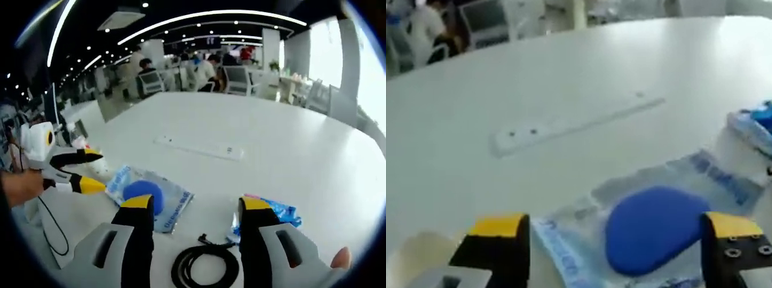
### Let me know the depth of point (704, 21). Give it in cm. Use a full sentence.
Point (704, 21) appears at a camera distance of 97.6 centimetres.

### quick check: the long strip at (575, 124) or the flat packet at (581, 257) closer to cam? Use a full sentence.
Between the long strip at (575, 124) and the flat packet at (581, 257), the one more in the foreground is the flat packet.

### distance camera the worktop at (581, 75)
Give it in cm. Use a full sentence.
Relative to the camera, the worktop at (581, 75) sits at a depth of 50.9 centimetres.

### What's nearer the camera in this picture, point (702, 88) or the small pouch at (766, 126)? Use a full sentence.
From the camera's viewpoint, the closer of point (702, 88) and the small pouch at (766, 126) is the small pouch at (766, 126).

